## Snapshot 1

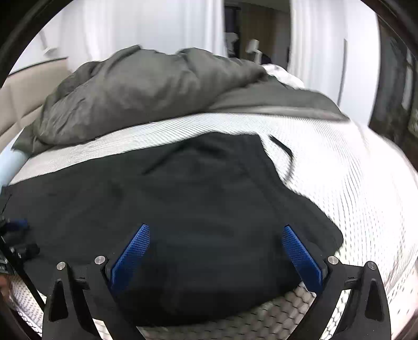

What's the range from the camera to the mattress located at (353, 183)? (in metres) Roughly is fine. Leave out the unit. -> 0.20
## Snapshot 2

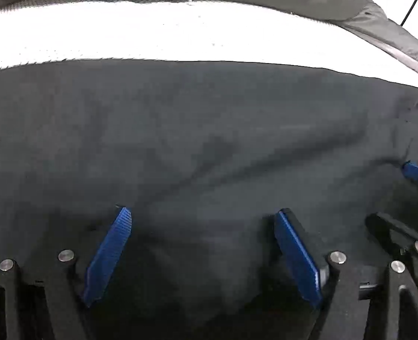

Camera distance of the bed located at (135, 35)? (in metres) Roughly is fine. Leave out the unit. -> 0.27
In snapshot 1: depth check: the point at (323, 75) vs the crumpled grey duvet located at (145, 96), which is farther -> point at (323, 75)
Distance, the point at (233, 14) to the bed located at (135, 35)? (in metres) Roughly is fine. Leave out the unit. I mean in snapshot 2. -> 0.19
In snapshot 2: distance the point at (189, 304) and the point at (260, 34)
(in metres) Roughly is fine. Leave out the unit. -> 0.41
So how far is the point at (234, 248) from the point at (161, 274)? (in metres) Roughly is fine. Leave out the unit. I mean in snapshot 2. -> 0.04
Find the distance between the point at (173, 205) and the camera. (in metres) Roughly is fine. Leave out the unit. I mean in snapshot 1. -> 0.17
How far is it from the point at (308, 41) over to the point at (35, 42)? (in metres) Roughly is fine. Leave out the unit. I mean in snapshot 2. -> 0.49
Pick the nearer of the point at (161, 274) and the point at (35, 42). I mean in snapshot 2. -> point at (161, 274)
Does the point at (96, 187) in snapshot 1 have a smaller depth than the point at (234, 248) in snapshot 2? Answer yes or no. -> no
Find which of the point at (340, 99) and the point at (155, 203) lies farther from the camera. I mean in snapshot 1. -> point at (340, 99)
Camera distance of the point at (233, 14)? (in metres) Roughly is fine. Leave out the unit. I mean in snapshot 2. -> 0.35
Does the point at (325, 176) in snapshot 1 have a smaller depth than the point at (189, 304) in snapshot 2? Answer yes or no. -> no
